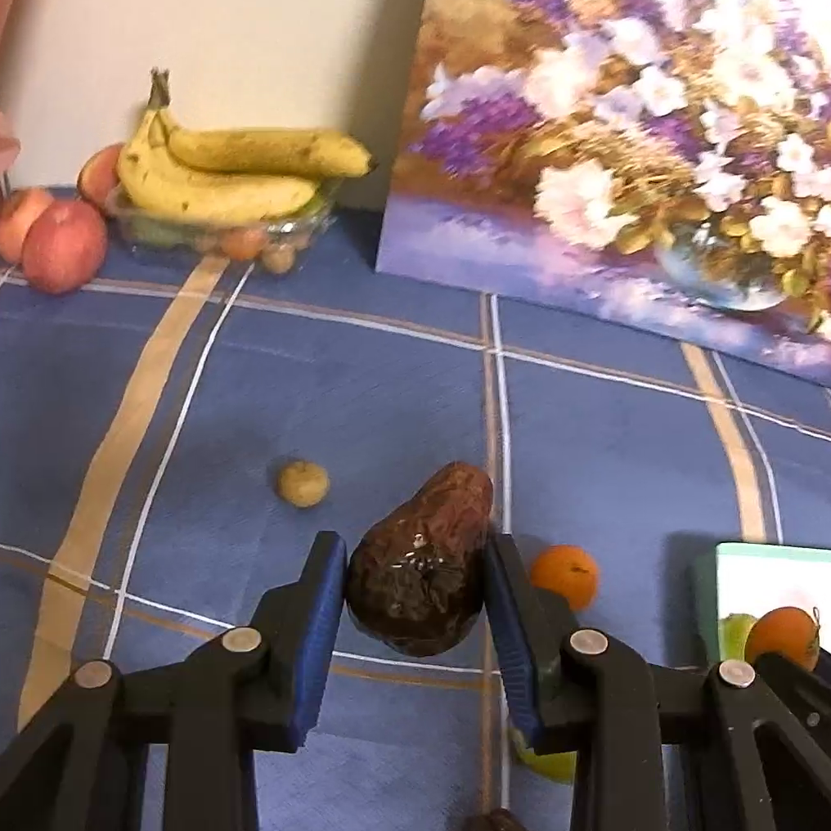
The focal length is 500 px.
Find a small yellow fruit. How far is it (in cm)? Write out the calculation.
Position in the image: (302, 481)
Edges: (281, 470), (324, 496)
Size in the image = √((324 − 281)² + (496 − 470)²) = 50 px
True size ≈ 2.6 cm
Depth = focal length × true size / size in the image = 500 × 2.6 / 50 = 26.0 cm
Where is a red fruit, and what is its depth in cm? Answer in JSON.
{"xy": [65, 244], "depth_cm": 29.7}
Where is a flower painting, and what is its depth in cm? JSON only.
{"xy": [652, 130], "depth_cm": 30.3}
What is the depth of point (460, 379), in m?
0.335
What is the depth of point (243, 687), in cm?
6.6
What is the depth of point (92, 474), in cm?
24.5
